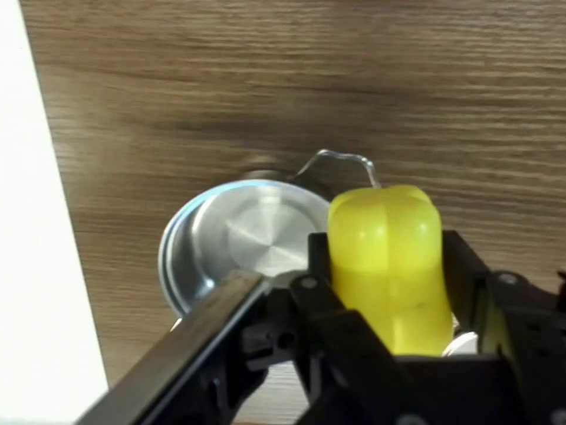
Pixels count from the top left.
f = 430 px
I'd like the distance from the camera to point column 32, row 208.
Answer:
About 24.0 centimetres
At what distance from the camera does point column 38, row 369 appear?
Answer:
About 29.6 centimetres
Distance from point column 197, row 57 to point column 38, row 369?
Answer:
About 23.3 centimetres
